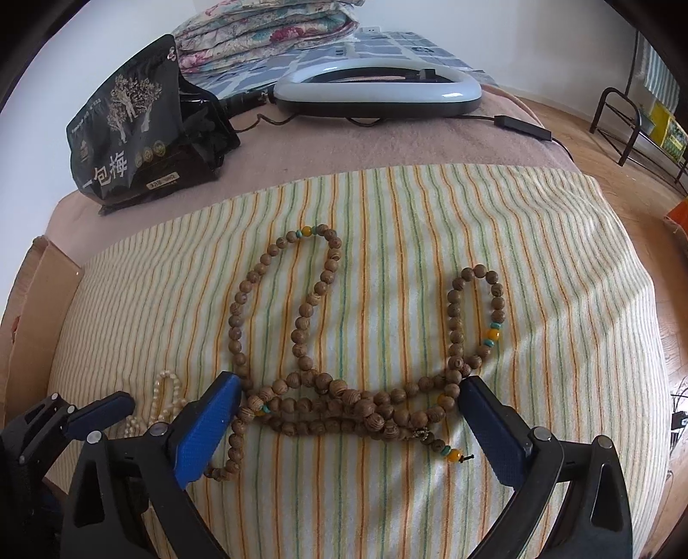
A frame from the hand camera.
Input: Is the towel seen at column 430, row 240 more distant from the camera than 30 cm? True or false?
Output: False.
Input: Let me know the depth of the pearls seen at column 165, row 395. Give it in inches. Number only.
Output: 4.5
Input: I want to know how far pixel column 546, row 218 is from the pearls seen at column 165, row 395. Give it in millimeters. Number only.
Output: 252
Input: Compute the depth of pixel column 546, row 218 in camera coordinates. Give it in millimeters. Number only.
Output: 129
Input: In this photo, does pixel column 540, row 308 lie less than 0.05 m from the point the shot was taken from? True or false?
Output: False.
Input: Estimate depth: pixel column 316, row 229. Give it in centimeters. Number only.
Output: 14.1
